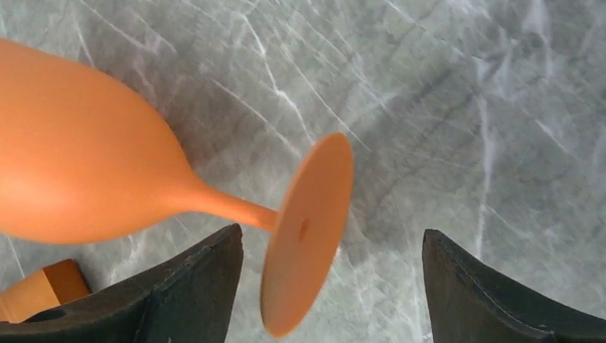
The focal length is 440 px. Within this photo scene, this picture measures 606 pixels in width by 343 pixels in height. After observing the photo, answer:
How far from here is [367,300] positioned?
19.4 centimetres

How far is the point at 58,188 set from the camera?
0.553 ft

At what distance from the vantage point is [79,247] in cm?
26.6

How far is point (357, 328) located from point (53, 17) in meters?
0.23

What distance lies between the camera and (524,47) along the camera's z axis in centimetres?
15.4

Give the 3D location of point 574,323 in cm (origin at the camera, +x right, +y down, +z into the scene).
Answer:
(4.4, 2.5, 6.5)

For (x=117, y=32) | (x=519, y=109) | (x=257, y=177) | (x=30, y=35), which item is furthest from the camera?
(x=30, y=35)

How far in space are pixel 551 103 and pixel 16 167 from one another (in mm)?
197

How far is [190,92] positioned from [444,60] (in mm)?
120

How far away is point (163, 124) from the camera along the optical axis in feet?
0.61

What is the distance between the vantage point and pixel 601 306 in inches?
6.07

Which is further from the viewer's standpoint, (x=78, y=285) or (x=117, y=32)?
(x=78, y=285)

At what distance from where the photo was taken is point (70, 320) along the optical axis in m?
0.07

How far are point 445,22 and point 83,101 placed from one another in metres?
0.14

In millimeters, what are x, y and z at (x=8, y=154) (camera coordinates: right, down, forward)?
(-106, -6, 169)

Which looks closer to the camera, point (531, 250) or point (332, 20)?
point (531, 250)

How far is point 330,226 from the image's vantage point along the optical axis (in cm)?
17.2

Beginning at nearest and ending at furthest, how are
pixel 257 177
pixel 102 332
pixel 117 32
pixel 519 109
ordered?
pixel 102 332
pixel 519 109
pixel 257 177
pixel 117 32

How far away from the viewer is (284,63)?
0.20 metres

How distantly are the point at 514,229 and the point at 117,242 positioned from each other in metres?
0.21

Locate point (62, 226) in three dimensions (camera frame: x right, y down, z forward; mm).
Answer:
(-91, 21, 175)

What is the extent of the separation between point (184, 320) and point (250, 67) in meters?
0.13

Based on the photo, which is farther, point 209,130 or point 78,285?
point 78,285
